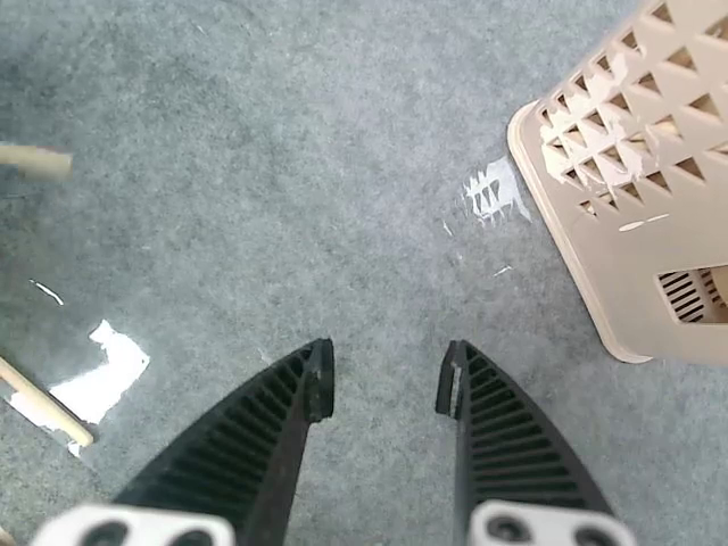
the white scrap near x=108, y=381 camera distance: 0.229m.
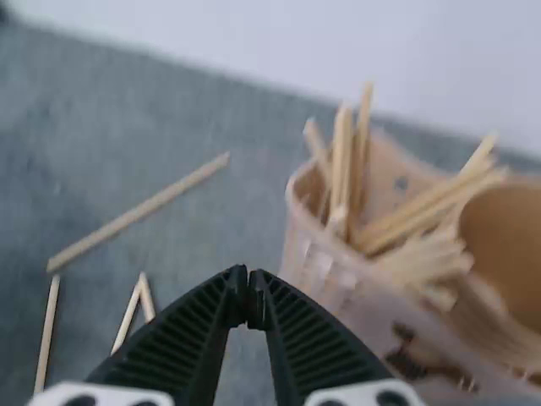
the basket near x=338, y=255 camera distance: 0.181m.
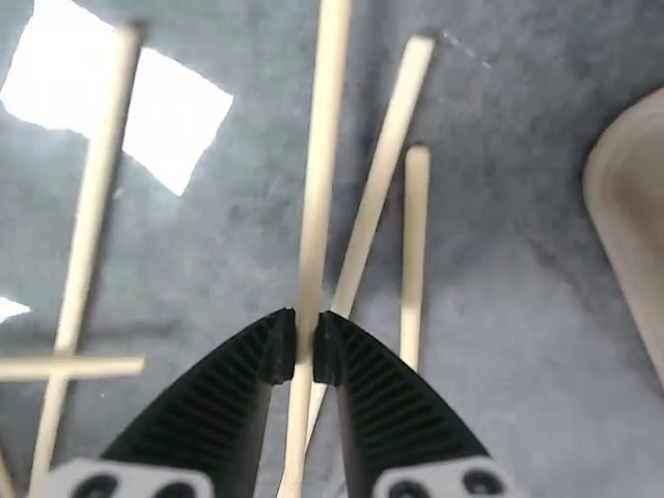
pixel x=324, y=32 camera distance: 0.100m.
